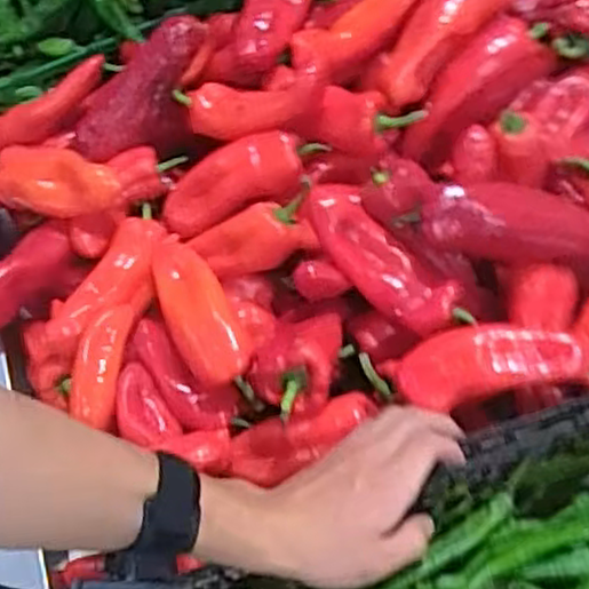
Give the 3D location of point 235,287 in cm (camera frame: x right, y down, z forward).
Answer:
(-5.0, -0.6, 70.2)

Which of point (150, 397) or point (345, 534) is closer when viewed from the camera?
point (345, 534)

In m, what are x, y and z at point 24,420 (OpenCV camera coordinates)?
(-0.143, 0.067, 0.442)

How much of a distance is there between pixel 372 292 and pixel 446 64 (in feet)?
0.667

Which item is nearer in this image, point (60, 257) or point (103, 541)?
point (103, 541)

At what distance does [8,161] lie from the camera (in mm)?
742

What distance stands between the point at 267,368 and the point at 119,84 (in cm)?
30.9

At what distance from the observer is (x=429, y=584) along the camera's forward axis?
1.870 ft

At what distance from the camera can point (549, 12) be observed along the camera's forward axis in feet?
2.431

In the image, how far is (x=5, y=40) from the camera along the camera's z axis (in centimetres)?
80.8

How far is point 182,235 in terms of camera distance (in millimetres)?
732

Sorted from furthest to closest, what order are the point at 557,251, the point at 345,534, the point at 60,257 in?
1. the point at 60,257
2. the point at 557,251
3. the point at 345,534

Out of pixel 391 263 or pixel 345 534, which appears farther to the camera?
pixel 391 263

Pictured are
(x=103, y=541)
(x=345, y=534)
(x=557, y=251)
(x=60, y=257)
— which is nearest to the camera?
(x=103, y=541)

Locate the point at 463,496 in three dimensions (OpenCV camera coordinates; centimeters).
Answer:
(12.3, 14.7, 63.2)

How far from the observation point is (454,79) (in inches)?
26.55

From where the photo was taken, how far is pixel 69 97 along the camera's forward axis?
0.771 meters

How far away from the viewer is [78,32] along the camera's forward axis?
812mm

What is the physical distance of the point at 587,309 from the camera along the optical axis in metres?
0.651

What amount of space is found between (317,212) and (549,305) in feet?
0.626

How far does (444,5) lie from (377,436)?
13.47 inches

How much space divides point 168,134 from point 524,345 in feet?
1.281

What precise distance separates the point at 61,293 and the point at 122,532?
0.306m
